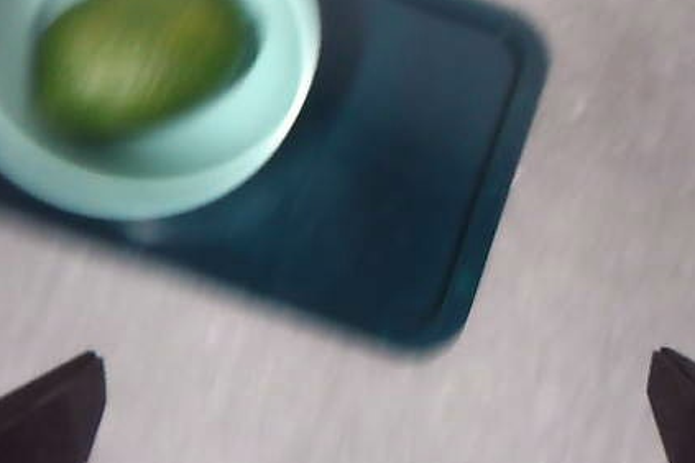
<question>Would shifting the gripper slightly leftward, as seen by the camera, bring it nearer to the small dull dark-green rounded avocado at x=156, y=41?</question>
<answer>yes</answer>
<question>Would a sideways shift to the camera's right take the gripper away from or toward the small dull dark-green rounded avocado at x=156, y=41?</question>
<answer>away from</answer>
